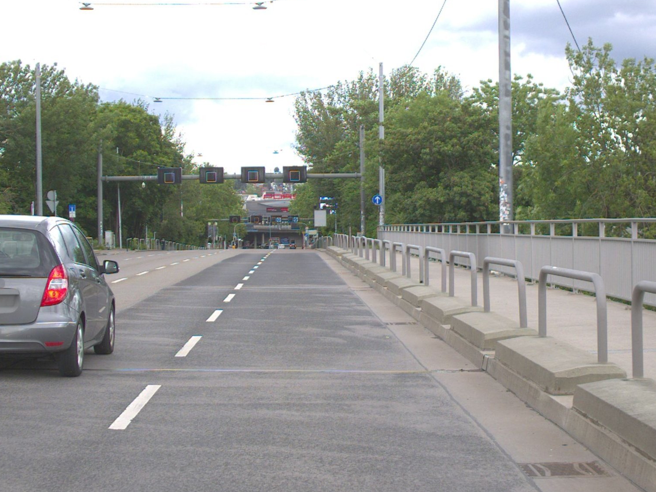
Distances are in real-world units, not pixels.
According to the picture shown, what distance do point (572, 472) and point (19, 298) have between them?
5928 mm

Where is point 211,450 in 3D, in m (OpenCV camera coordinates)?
(-0.77, 1.34, 9.80)

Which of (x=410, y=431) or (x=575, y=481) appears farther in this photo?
(x=410, y=431)

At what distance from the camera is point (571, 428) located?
1088cm

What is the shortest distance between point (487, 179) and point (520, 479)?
69.6 m

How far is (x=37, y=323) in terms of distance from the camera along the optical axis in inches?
519

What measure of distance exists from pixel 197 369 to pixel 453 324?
548cm

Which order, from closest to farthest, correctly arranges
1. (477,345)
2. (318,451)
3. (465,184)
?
1. (318,451)
2. (477,345)
3. (465,184)

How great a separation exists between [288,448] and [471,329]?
324 inches

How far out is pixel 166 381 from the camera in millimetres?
14307

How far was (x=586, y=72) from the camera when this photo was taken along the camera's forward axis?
35751mm

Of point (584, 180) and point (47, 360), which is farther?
point (584, 180)

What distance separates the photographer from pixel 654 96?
3706 centimetres

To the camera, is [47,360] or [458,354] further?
[458,354]

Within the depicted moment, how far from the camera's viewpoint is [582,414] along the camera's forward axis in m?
10.6

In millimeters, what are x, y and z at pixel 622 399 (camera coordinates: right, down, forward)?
(1963, 1014, 9912)

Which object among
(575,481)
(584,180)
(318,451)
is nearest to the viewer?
(575,481)

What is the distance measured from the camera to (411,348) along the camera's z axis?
18.1m

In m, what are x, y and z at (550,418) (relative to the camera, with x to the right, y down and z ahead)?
(1.75, 1.34, 11.69)

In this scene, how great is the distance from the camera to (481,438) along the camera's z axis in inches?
414

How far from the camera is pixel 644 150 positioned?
39.0 metres

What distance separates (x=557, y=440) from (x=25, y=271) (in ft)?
17.3

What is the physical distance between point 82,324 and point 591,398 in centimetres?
533
